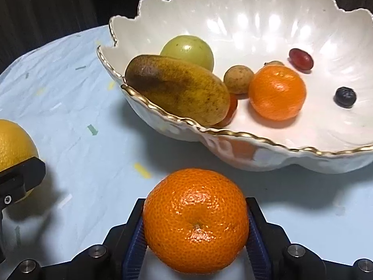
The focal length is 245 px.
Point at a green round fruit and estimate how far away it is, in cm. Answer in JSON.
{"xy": [187, 51], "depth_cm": 18.6}
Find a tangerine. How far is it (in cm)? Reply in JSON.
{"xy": [197, 220], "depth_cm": 8.9}
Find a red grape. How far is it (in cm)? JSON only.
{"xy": [302, 58], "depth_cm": 22.2}
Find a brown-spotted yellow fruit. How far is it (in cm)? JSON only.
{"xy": [177, 88], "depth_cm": 12.7}
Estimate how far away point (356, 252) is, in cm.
11.6
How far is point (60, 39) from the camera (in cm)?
34.1
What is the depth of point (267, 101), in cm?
16.8
